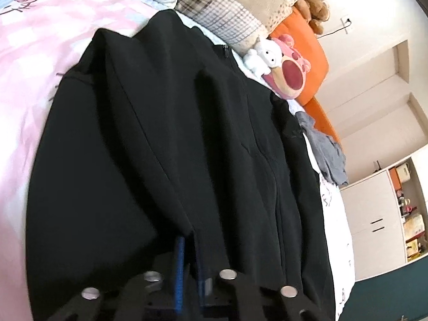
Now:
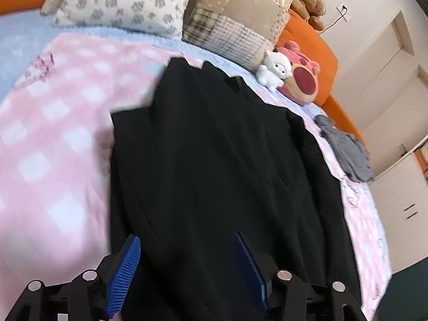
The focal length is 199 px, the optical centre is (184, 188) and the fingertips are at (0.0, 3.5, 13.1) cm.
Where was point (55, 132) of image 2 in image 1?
[12, 56]
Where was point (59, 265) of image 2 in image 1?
out of view
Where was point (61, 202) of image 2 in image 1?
out of view
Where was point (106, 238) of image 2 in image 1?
[28, 171]
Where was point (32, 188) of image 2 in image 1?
out of view
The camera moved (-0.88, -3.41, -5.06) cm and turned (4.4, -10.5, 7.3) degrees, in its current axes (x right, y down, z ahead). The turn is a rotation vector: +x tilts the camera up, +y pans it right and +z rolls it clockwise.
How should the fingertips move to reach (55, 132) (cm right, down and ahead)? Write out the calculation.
In image 1: (12, 56)
Lens distortion: too large to triangulate
Depth by eye ≈ 19.4 cm
Right of the camera ≈ -15.5 cm
Down from the camera ≈ -6.6 cm
From the fingertips = (right, down, depth) − fingertips = (-15.5, -6.6, 19.4) − (0.0, 3.5, 13.1) = (-15.5, -10.1, 6.3) cm
Between the fingers? no
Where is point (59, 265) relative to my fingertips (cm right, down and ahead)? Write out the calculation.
In image 1: out of view, so can't triangulate
Depth by eye ≈ 13.8 cm
Right of the camera ≈ -10.8 cm
Down from the camera ≈ 6.7 cm
From the fingertips = (right, down, depth) − fingertips = (-10.8, 6.7, 13.8) − (0.0, 3.5, 13.1) = (-10.8, 3.2, 0.7) cm
Between the fingers? no
